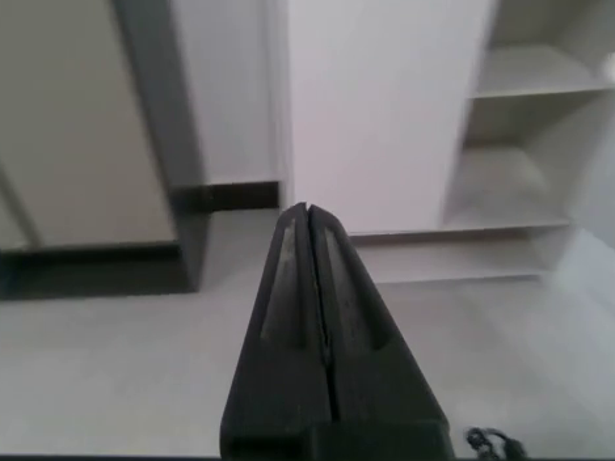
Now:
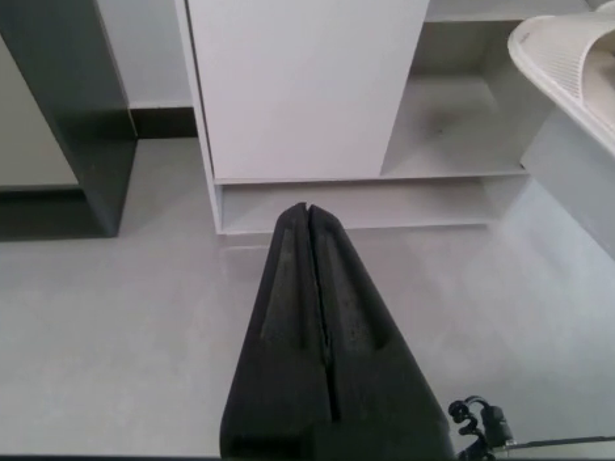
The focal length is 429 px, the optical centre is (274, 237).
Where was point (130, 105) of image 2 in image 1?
[207, 182]
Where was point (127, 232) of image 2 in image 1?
[207, 288]
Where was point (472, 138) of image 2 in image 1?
[517, 196]
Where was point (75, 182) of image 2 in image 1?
[173, 238]
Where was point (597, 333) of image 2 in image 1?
out of view
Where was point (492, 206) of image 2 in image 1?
[541, 259]
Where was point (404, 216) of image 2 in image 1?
[460, 270]
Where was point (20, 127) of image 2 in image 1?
[139, 192]
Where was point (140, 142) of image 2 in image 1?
[217, 213]
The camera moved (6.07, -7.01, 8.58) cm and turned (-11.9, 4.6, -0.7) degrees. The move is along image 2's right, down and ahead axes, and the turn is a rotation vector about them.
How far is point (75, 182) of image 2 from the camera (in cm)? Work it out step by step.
Match in image 1: (173, 238)
Lens distortion: small
Corrected for the turn = (173, 238) rotated by (11.9, -4.6, 0.7) degrees = (134, 145)
Shift in x = 134 − 75 = 59 px
Pixels from centre = 134 − 274 = -140 px
Depth = (focal length × move right − pixels from centre × move ahead) ÷ shift = (429 × 6.07 − (-140) × 8.58) ÷ 59 = (2604.03 − (-1201.2)) ÷ 59 = 3805.23 ÷ 59 = 64.5 cm
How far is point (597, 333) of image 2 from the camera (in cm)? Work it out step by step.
Match in image 1: out of view, so can't triangulate
Depth ≈ 66.0 cm
